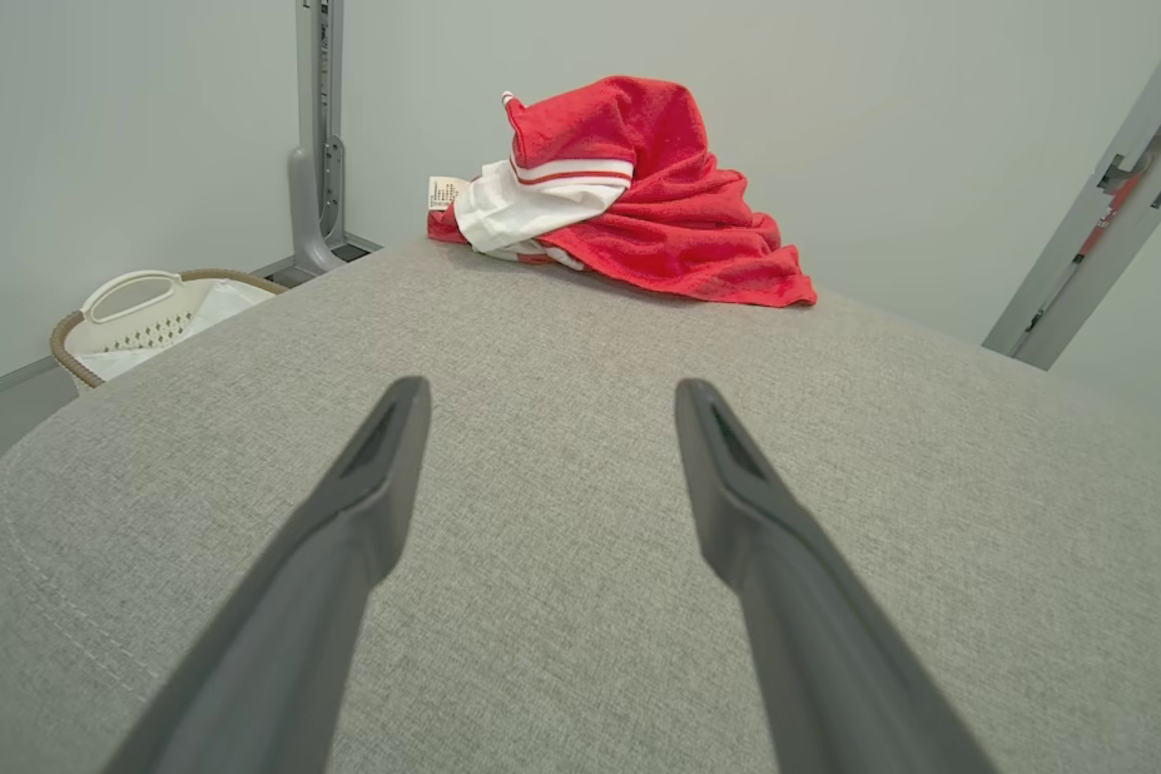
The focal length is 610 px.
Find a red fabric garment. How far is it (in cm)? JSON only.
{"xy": [680, 242], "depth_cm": 40.2}
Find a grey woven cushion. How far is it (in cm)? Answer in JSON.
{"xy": [1104, 601], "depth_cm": 24.6}
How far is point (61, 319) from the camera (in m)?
0.610
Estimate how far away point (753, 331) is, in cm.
38.9
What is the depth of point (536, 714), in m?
0.192
